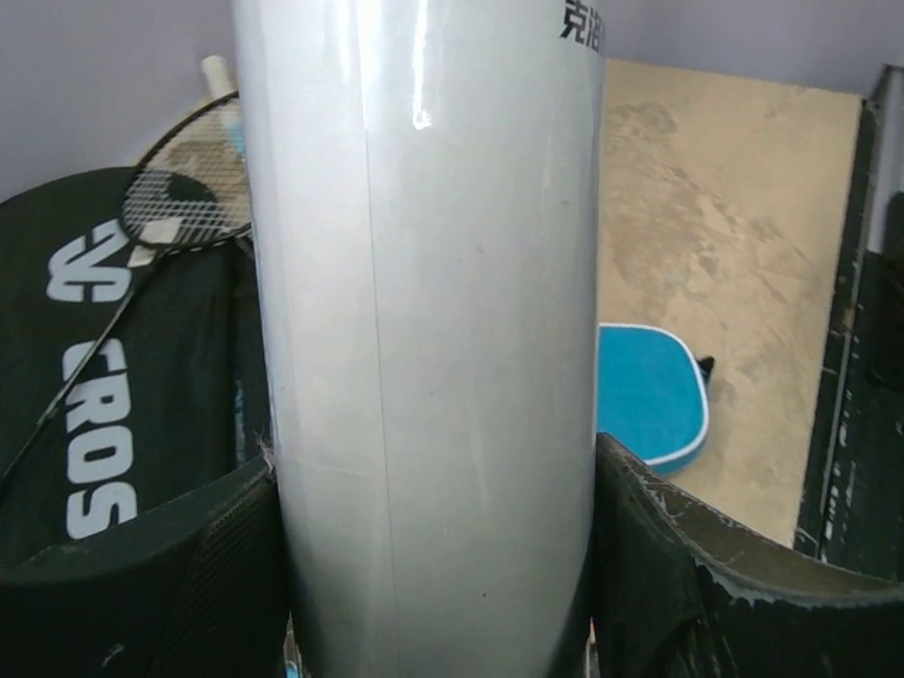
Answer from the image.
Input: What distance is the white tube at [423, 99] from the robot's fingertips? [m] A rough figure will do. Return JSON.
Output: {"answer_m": 0.09}
